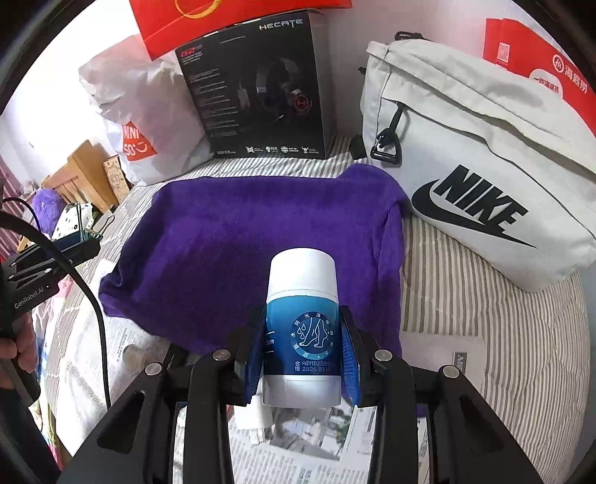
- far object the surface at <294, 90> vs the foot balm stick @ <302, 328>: the surface at <294, 90>
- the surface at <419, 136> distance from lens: 17.7 centimeters
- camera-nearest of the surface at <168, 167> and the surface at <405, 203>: the surface at <405, 203>
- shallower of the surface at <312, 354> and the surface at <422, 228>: the surface at <312, 354>
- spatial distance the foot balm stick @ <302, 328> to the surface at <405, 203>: 19.3 centimeters
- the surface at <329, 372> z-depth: 8.2 centimeters
